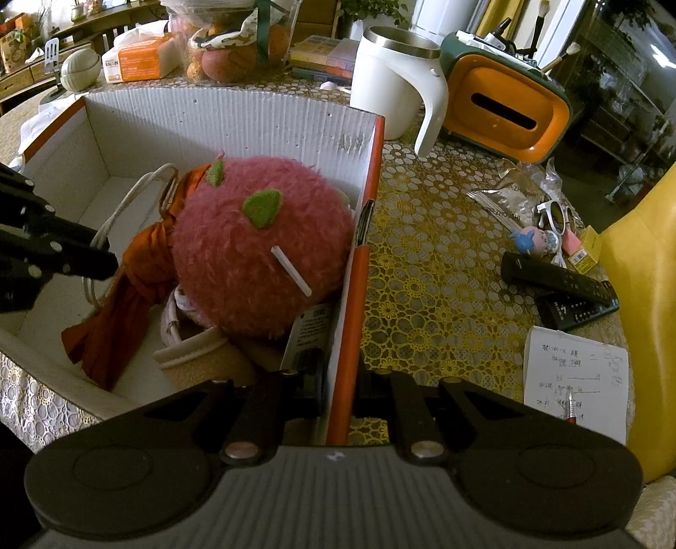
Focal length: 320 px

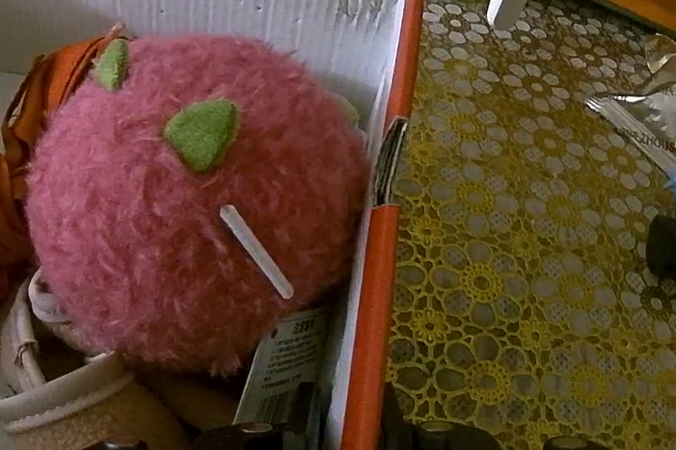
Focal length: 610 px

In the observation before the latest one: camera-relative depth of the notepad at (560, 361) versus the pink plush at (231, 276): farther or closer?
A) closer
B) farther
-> B
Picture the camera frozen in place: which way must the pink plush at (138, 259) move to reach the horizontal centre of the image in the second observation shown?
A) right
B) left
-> A
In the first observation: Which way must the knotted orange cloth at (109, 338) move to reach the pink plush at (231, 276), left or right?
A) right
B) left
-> A
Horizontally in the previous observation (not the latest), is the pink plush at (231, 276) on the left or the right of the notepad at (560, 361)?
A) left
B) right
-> A
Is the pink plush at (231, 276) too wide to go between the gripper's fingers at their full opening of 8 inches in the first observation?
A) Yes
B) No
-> B
